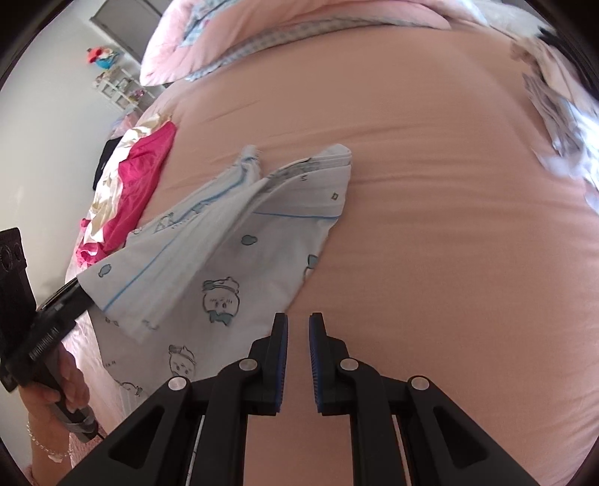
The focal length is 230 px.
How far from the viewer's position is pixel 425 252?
5.15 inches

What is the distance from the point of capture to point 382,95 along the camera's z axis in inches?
7.64

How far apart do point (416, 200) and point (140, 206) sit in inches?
15.49

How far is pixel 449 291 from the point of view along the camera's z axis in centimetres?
11.7

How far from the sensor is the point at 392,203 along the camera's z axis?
15.1 centimetres

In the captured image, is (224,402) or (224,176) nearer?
(224,402)

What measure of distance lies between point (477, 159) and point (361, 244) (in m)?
0.125

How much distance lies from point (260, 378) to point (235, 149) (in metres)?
0.267

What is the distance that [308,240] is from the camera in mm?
158

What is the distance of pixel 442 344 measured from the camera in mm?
108

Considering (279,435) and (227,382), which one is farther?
(279,435)

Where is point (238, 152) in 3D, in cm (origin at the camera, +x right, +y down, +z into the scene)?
(-7.2, -13.1, 25.2)

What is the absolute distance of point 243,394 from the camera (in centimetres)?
6.6

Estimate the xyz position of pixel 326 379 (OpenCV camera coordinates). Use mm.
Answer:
(10, 41, 71)

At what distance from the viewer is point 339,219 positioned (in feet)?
0.539

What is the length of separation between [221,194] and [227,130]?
14.6 cm

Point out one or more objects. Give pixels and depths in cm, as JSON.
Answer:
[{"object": "white printed garment", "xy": [239, 257], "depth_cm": 15.6}, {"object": "pink bed", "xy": [430, 186], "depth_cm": 14.2}]

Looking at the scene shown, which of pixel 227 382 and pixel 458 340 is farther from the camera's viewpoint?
pixel 458 340
